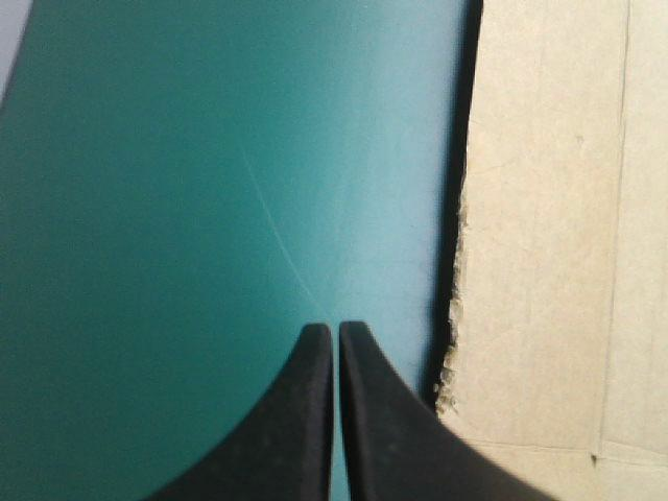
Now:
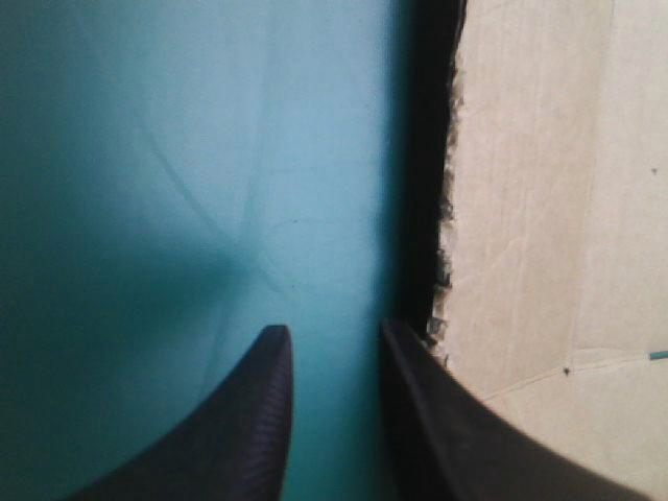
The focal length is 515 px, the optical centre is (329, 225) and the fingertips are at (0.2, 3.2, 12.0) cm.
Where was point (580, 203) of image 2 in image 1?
[594, 309]
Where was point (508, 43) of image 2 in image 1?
[507, 189]
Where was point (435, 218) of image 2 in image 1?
[449, 298]
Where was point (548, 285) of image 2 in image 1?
[560, 370]
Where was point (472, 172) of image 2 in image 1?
[474, 270]
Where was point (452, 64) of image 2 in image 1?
[459, 201]
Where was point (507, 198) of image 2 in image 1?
[509, 292]
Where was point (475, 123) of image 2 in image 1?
[477, 238]
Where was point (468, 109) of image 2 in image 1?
[470, 229]
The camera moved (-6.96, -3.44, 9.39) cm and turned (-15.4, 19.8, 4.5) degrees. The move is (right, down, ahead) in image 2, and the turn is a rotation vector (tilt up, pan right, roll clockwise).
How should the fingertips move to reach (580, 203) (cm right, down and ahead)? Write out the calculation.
Same point in image 1: (594, 309)
Lens distortion: small
Corrected for the turn = (594, 309) rotated by (15.4, -19.8, -4.5) degrees = (395, 155)
Shift in x = 395 − 580 = -185 px
Pixels from centre = 395 − 329 = 66 px
Depth = (focal length × move right − pixels from centre × move ahead) / shift = (515 × (-6.96) − 66 × 9.39) / (-185) = (-3584.4 − 619.74) / (-185) = -4204.14 / (-185) = 22.7 cm
Right of the camera ≈ 10.9 cm
Down from the camera ≈ -0.9 cm
From the fingertips = (right, down, depth) − fingertips = (10.9, -0.9, 22.7) − (0.2, 3.2, 12.0) = (10.7, -4.1, 10.7) cm
Between the fingers? no
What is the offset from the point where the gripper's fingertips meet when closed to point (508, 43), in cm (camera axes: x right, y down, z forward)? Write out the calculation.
Same point in image 1: (507, 189)
Lens distortion: small
Corrected for the turn = (507, 189) rotated by (15.4, -19.8, -4.5) degrees = (317, 41)
Shift in x = 317 − 508 = -191 px
Pixels from centre = 317 − 329 = -12 px
Depth = (focal length × move right − pixels from centre × move ahead) / shift = (515 × (-6.96) − (-12) × 9.39) / (-191) = (-3584.4 − (-112.68)) / (-191) = -3471.72 / (-191) = 18.2 cm
Right of the camera = (x − centre x) × depth / focal length = (508 − 329) × 18.2 / 515 = 6.3 cm
Down from the camera = (y − centre y) × depth / focal length = (43 − 225) × 18.2 / 515 = -6.4 cm
From the fingertips = (right, down, depth) − fingertips = (6.3, -6.4, 18.2) − (0.2, 3.2, 12.0) = (6.1, -9.6, 6.2) cm
Between the fingers? no
